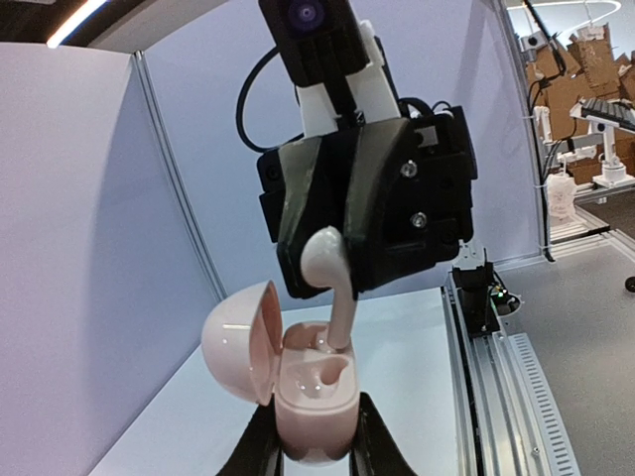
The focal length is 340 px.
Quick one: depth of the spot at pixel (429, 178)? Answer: I'd say 14.2 cm.
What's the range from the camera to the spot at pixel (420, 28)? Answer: Depth: 70.6 cm.
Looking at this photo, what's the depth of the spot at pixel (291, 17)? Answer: 12.2 cm from the camera.
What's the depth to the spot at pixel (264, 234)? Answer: Somewhere near 100.9 cm.
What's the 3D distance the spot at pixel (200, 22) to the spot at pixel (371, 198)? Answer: 102.2 cm
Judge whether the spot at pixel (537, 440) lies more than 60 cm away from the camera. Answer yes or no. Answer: no
